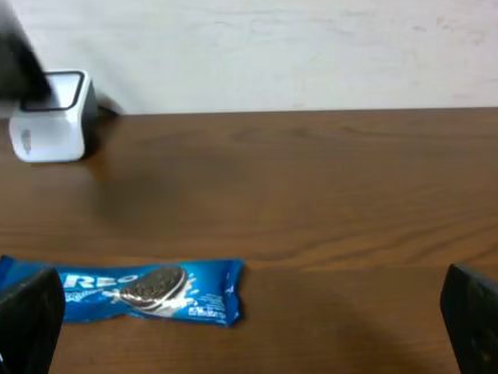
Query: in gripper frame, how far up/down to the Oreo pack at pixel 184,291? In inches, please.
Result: 5.1 in down.
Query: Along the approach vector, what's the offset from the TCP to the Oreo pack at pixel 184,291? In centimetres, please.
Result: 14.2 cm.
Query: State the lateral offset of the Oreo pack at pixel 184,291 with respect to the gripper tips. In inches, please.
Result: 1.9 in left.
